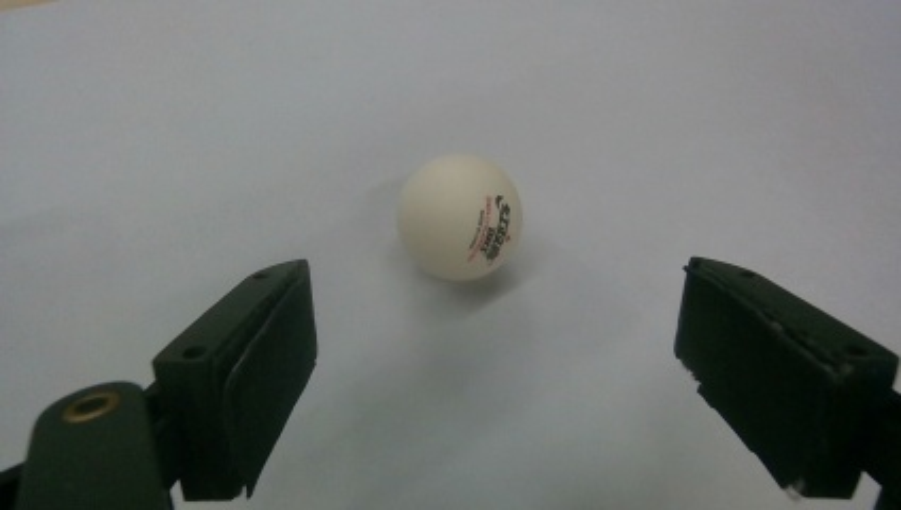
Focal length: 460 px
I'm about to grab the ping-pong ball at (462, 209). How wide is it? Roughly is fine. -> Around 4 cm across.
